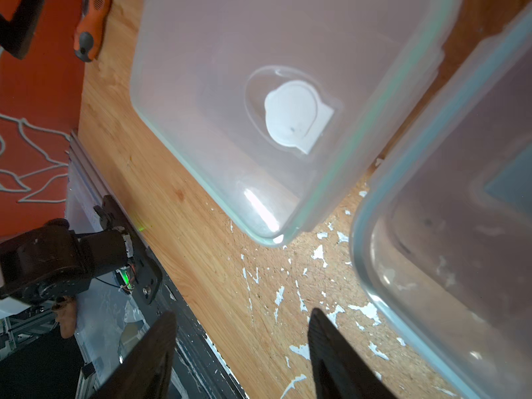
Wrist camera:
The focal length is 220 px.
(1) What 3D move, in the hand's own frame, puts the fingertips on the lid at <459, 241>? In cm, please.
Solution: Right: 12.8 centimetres / up: 0.5 centimetres / forward: 4.5 centimetres.
